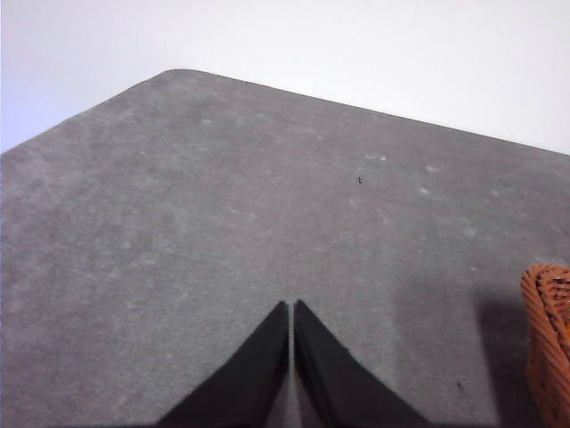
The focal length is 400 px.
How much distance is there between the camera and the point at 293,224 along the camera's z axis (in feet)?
1.25

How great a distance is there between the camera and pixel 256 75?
2.396 ft

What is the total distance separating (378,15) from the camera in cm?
64.4

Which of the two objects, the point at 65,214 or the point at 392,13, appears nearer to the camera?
the point at 65,214

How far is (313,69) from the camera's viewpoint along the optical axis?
0.71 metres

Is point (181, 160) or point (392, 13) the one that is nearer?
point (181, 160)

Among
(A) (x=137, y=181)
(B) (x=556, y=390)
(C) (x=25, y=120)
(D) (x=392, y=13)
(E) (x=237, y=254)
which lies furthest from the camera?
(C) (x=25, y=120)

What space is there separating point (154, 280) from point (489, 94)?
62.8cm

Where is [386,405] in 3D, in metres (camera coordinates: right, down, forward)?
(0.016, 0.034, 0.073)

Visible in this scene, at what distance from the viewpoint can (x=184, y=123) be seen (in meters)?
0.53

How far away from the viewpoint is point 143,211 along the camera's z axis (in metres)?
0.35

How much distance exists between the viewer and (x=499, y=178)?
568 millimetres

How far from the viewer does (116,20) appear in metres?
0.71

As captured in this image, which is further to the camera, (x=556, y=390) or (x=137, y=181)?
(x=137, y=181)

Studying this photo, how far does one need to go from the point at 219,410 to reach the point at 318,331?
0.04 m

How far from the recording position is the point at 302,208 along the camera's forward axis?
1.346 ft

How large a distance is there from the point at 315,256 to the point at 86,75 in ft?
2.19

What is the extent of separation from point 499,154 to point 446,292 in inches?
15.98

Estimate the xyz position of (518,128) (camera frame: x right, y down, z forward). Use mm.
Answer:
(385, -147, 706)

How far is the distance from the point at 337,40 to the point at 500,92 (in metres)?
0.29

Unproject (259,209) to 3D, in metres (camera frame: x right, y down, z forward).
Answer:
(-0.036, -0.003, 0.392)

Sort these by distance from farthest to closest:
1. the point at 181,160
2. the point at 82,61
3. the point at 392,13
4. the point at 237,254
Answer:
the point at 82,61
the point at 392,13
the point at 181,160
the point at 237,254

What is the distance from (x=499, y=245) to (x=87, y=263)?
14.96 inches
